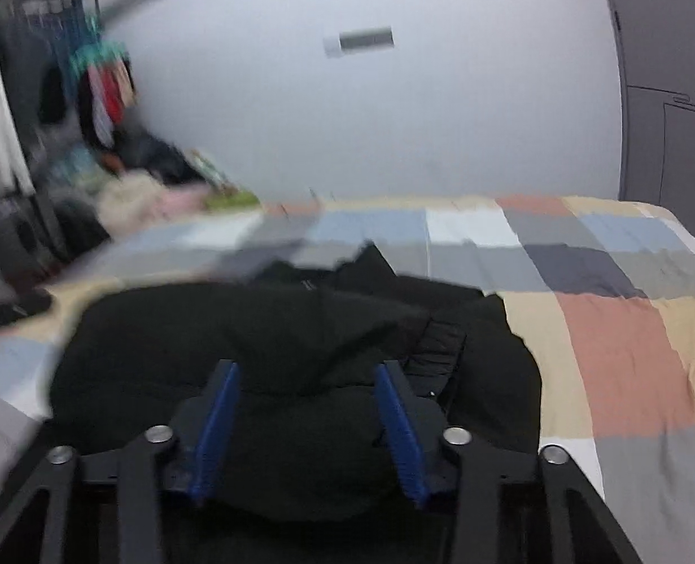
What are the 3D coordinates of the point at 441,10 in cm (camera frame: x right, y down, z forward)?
(48.7, -125.1, 121.6)

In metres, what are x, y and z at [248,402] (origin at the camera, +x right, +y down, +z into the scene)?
(-0.065, 0.082, 0.217)

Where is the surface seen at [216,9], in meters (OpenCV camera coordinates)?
(-0.647, -1.474, 1.341)

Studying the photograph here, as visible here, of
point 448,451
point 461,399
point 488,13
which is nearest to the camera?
point 448,451

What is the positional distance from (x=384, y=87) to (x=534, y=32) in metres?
0.843

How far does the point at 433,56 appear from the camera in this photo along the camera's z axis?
1.352 meters

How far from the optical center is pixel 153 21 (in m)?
1.380

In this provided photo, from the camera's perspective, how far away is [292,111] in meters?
1.621

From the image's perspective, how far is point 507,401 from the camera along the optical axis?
21.0 cm

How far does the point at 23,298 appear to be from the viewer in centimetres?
15.6

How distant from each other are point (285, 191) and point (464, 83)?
111.9cm

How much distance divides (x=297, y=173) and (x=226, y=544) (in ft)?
5.923

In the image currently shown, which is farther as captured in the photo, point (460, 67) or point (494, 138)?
point (494, 138)

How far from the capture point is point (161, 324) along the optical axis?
0.839 feet

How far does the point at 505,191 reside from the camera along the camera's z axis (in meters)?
1.629

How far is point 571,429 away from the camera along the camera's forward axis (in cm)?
26.3

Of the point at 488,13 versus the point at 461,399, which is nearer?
the point at 461,399

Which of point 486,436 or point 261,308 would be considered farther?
point 261,308

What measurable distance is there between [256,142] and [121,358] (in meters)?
1.732

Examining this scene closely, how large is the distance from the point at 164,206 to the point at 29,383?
135.8 centimetres

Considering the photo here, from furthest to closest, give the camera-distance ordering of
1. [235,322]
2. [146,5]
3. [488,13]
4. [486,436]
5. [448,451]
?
[146,5]
[488,13]
[235,322]
[486,436]
[448,451]

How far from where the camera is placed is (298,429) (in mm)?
202

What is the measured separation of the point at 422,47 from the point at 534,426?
166.5 centimetres
